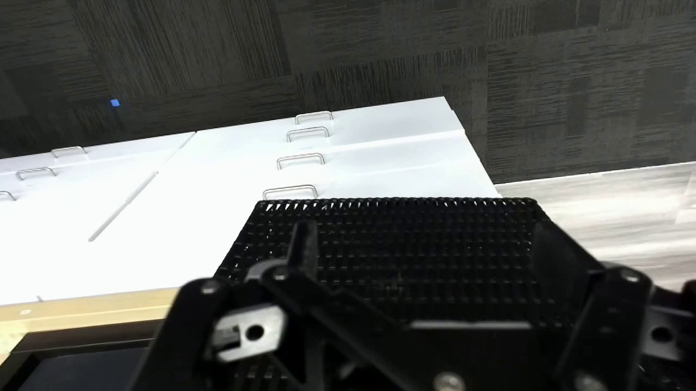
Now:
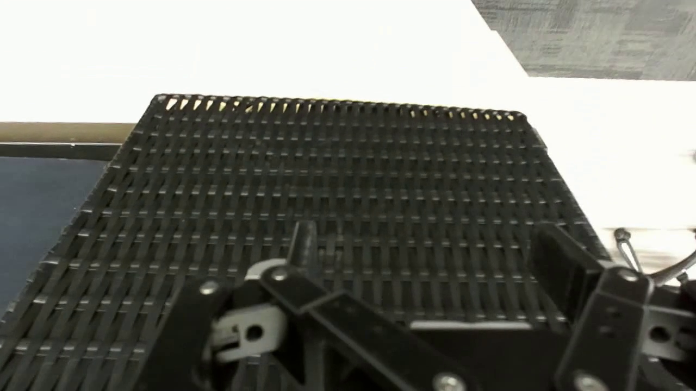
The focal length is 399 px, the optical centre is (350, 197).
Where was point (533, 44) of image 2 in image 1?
[554, 150]
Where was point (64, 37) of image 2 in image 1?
[194, 241]
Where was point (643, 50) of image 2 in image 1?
[662, 139]
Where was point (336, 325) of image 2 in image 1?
on the gripper
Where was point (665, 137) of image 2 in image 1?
out of view
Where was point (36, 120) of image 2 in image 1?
hidden
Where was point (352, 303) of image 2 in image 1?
on the gripper
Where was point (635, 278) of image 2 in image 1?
on the gripper
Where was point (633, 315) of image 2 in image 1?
on the gripper
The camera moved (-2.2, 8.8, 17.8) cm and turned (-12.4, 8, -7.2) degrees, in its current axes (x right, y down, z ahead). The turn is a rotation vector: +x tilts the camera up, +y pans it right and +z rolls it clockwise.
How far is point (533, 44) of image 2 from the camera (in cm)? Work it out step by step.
Match in image 1: (554, 150)
Lens distortion: small
Corrected for the turn = (554, 150) rotated by (12.4, -8, 7.2) degrees = (504, 87)
Disparity in y = 87 − 44 = 43 px
Pixels from centre = 87 − 197 = -110 px
Depth = (focal length × move down − pixels from centre × move ahead) ÷ disparity = (399 × 8.8 − (-110) × 17.8) ÷ 43 = (3511.2 − (-1958)) ÷ 43 = 5469.2 ÷ 43 = 127.2 cm
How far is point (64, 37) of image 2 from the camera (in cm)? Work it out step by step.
Match in image 1: (194, 241)
Lens distortion: small
Corrected for the turn = (194, 241) rotated by (12.4, -8, 7.2) degrees = (125, 129)
Disparity in y = 129 − 37 = 92 px
Pixels from centre = 129 − 197 = -68 px
Depth = (focal length × move down − pixels from centre × move ahead) ÷ disparity = (399 × 8.8 − (-68) × 17.8) ÷ 92 = (3511.2 − (-1210.4)) ÷ 92 = 4721.6 ÷ 92 = 51.3 cm
